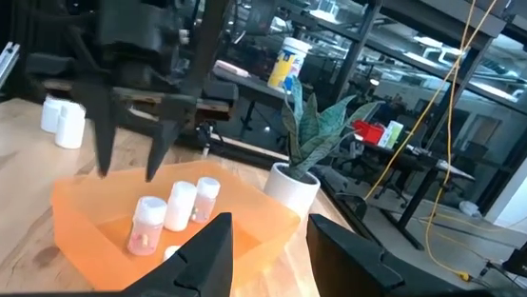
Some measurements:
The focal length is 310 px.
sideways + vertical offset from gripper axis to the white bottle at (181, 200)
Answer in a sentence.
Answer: The sideways and vertical offset from the gripper's axis to the white bottle at (181, 200) is 9.4 cm to the left and 11.8 cm down.
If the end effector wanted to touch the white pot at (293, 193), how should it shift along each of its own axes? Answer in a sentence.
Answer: Using the gripper's own axes, the move from the fingertips to the white pot at (293, 193) is 7.3 cm to the right, 17.1 cm down and 39.9 cm forward.
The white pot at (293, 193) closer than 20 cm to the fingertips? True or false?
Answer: False.
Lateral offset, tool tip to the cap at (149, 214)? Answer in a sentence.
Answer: With respect to the gripper tips, the lateral displacement of the cap at (149, 214) is 11.4 cm to the left.
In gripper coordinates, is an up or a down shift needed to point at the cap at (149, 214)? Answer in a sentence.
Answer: In the end effector's frame, the vertical direction toward the cap at (149, 214) is down.
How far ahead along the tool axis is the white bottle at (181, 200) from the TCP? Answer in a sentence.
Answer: For the fingertips to be even with the white bottle at (181, 200), the arm must advance 26.3 cm.
